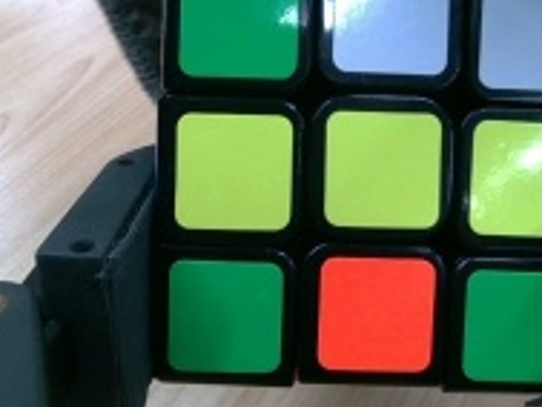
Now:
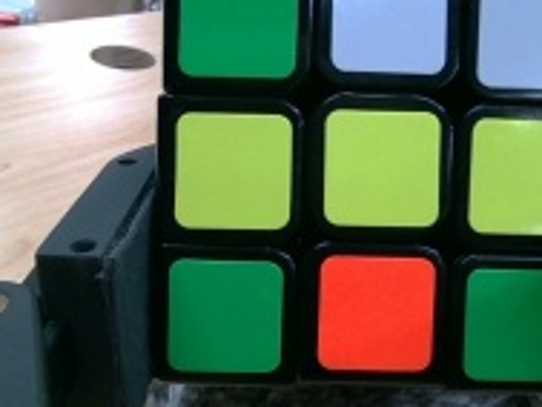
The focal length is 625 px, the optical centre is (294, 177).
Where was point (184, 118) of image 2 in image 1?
moved
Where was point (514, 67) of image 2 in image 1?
moved
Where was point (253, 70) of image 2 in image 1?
moved
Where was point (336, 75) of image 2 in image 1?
moved
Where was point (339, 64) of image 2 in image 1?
moved
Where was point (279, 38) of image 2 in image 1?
moved
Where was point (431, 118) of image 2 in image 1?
moved
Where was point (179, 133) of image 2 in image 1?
moved
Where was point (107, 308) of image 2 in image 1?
on the gripper
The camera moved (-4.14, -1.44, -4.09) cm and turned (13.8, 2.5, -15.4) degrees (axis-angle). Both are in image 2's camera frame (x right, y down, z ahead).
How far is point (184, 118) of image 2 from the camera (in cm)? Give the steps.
Same point in image 1: it moved, so can't triangulate
Estimated depth ~ 8.5 cm
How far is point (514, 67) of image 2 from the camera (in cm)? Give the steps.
Same point in image 1: it moved, so can't triangulate
Estimated depth ~ 8.3 cm
